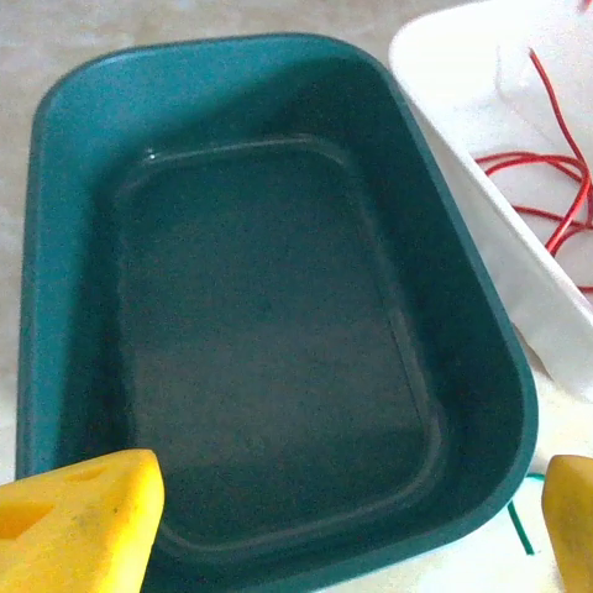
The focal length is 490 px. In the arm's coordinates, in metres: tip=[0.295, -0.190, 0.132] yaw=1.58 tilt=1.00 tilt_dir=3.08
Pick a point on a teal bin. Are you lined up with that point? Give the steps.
Teal bin: at (468, 285)
Going straight down, the gripper lands at: (317, 533)
Error right in the image ≈ 0.053 m
Error up in the image ≈ 0.085 m
Image right, in the arm's axes = (cos(yaw), sin(yaw)) = (cos(1.58), sin(1.58)) = (-0.009, 1.000)
Image up, in the arm's axes = (-sin(yaw), cos(yaw)) = (-1.000, -0.009)
Move = error right × image right + error up × image up = 0.053 × (-0.009, 1.000) + 0.085 × (-1.000, -0.009) = (-0.085, 0.052) m
Goal = tip + move = (0.295, -0.190) + (-0.085, 0.052) = (0.210, -0.138) m
Distance to move = √((-0.085)² + 0.052²) = 0.100 m
Lined up (within 0.02 m)? 0.100 ≥ 0.02, so no
